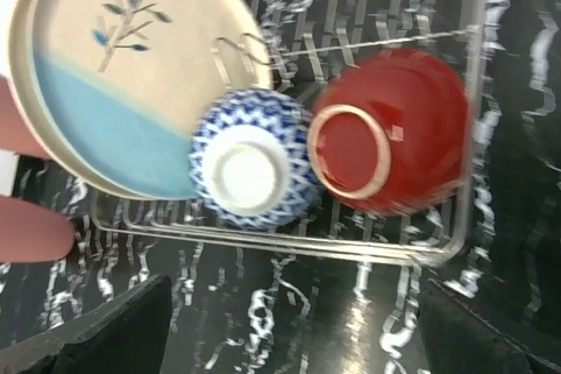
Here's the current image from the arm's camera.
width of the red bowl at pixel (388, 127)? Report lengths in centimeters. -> 9.6cm.
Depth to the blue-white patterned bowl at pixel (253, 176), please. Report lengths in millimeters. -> 330mm.
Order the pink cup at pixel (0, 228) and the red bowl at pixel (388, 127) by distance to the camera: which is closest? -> The red bowl.
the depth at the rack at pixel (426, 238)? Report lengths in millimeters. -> 367mm.
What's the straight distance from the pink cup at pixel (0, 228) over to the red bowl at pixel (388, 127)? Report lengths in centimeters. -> 42.6cm.
